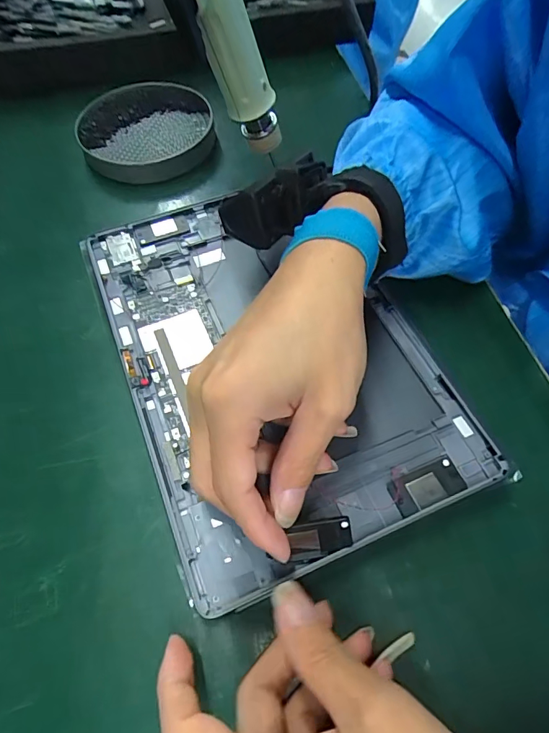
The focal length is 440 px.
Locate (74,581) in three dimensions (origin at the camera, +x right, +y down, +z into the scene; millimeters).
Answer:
(-99, 106, 218)

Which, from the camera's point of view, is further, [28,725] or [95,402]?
[95,402]

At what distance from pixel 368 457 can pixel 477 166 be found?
0.598ft

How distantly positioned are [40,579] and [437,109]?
0.333 m

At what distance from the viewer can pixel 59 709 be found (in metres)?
0.193

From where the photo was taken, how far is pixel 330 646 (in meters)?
0.161

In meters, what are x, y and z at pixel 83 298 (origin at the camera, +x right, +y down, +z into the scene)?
(-0.131, -0.046, 0.301)

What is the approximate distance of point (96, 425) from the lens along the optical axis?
258mm

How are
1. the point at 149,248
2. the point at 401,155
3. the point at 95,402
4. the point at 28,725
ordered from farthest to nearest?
the point at 149,248, the point at 95,402, the point at 401,155, the point at 28,725

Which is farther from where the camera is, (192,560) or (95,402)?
(95,402)

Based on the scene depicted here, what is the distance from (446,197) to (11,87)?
44.2 centimetres

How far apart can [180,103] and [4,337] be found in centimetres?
26.5

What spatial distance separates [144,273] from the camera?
0.972 feet

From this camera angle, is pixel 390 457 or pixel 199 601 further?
pixel 390 457

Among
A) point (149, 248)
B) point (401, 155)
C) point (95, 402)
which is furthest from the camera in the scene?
point (149, 248)

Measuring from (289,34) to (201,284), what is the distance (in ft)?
1.009

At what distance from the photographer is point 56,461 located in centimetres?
24.8

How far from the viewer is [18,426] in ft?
0.850

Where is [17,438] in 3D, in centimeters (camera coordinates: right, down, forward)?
(-14.9, 4.1, 25.4)

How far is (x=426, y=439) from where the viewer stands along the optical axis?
23.6 cm

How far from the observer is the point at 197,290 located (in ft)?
0.947

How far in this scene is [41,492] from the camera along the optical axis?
24.0cm

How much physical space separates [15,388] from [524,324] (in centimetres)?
33.7
